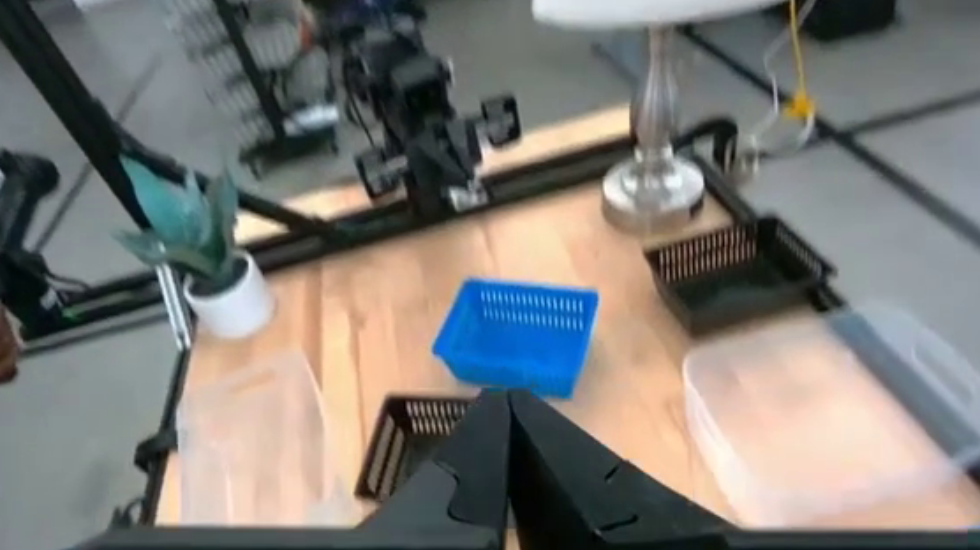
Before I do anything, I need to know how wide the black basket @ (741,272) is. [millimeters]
163 mm
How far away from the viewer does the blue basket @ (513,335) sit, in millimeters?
649 mm
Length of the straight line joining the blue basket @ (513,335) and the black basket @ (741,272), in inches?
10.4 in
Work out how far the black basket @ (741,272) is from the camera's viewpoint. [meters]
0.638 m
